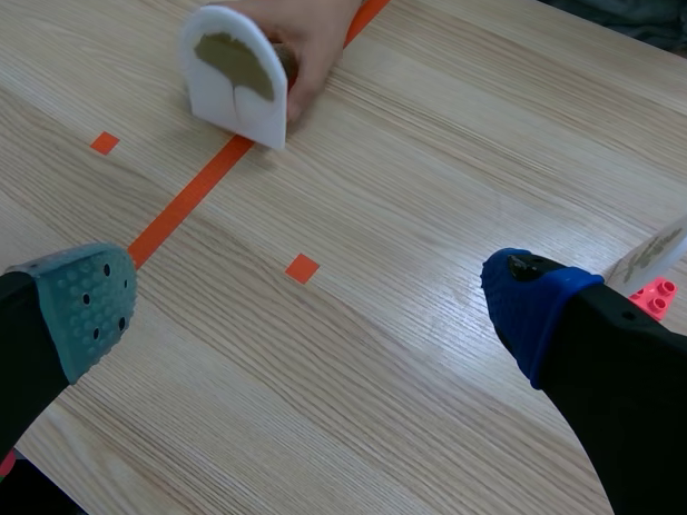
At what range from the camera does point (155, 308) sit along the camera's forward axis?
0.328 m

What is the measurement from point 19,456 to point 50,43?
39.3 cm

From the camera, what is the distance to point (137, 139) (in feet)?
1.284

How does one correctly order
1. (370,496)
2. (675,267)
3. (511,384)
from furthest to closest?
1. (675,267)
2. (511,384)
3. (370,496)

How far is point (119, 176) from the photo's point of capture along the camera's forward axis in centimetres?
37.6

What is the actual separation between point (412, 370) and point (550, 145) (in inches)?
9.49

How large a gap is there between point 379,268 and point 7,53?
1.432ft

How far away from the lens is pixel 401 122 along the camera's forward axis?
1.303 ft

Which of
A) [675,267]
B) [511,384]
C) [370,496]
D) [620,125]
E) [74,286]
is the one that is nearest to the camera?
[74,286]

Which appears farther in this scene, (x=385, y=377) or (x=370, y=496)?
(x=385, y=377)

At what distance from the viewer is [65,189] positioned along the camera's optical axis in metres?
0.371

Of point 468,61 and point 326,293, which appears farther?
point 468,61

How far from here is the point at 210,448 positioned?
0.948 ft

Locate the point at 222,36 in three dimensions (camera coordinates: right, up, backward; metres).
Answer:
(-0.085, 0.156, -0.303)

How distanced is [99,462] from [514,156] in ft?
1.299

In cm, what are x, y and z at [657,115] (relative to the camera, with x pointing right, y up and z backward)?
(29.6, 13.4, -39.9)

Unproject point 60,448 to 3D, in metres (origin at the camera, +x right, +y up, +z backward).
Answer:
(-0.188, -0.127, -0.290)

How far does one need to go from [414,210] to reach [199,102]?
0.201 m

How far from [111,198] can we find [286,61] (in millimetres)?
209

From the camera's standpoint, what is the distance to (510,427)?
292 mm

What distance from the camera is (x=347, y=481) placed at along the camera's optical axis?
0.919ft

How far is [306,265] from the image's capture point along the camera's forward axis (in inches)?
13.44
